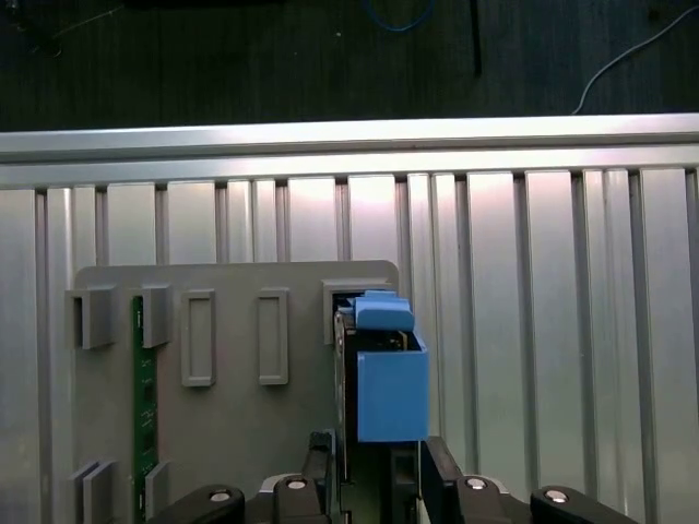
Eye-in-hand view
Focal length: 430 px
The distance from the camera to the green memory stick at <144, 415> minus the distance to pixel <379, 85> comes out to -866mm.
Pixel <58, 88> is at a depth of 1106mm.
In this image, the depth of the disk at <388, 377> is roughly 125mm.
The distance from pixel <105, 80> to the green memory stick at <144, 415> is 1150mm.
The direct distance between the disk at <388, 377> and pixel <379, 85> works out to 1119mm.
